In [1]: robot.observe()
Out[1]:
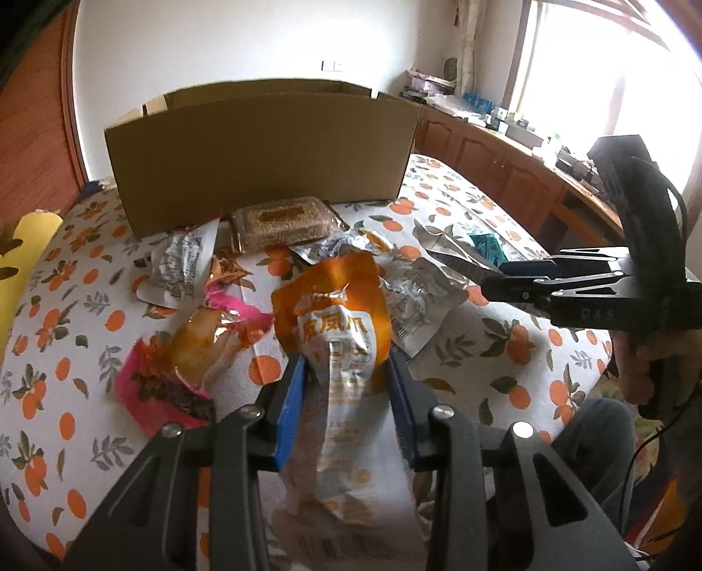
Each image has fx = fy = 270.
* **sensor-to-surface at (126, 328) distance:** 6 inches
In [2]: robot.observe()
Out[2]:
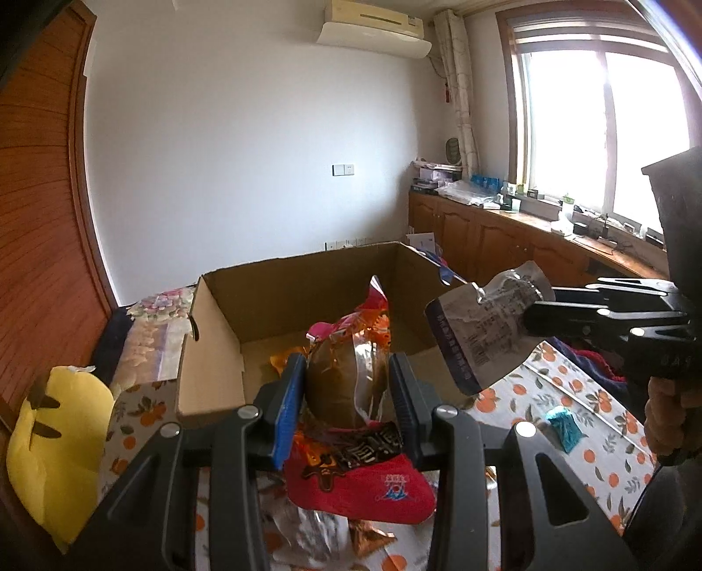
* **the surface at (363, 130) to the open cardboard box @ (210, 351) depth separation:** 61 inches
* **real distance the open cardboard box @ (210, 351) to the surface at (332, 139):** 75 inches
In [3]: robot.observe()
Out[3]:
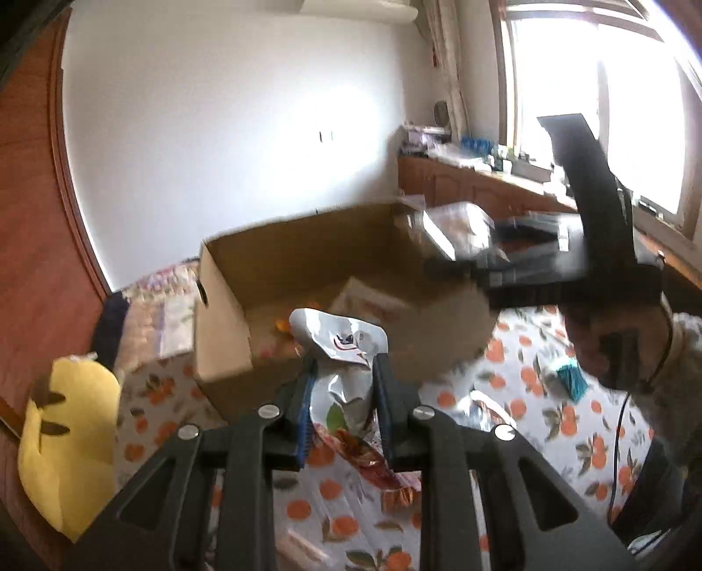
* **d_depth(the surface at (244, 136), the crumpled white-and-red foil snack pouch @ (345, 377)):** 55 inches
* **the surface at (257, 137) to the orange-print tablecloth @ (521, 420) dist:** 77 inches
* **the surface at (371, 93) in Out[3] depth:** 66 inches
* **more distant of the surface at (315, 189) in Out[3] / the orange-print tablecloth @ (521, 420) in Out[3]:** the surface at (315, 189) in Out[3]
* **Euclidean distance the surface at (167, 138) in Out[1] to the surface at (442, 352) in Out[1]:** 11 inches
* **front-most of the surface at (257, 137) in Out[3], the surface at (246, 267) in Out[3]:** the surface at (246, 267) in Out[3]
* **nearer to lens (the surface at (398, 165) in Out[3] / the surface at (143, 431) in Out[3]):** the surface at (143, 431) in Out[3]
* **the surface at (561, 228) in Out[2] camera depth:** 40 inches
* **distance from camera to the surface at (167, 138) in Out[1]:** 6 inches
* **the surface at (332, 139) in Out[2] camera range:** 69 inches
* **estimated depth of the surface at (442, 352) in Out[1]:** 7 inches
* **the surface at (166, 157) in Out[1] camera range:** 7 inches
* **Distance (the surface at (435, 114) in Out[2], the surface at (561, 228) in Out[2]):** 61 inches
